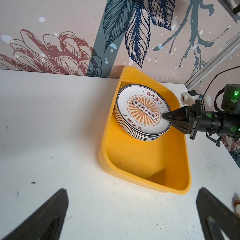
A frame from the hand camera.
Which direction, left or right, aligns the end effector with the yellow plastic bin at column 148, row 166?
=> right
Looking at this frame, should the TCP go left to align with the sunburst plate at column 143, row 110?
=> no
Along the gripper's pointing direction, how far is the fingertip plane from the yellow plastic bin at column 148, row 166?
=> 22.1 centimeters
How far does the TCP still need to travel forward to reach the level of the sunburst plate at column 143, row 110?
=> 32.8 centimeters
